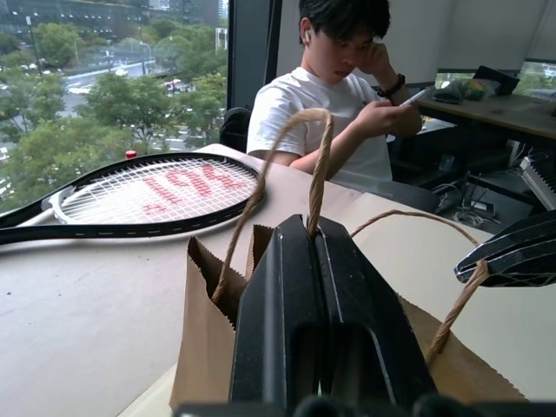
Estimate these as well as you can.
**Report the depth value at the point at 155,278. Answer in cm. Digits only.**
39.5

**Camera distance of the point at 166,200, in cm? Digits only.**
52.4

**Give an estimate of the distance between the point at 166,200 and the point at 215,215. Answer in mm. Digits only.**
90

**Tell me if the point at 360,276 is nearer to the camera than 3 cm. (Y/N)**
N

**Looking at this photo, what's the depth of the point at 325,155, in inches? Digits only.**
3.9

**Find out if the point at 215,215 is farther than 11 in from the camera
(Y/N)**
Y

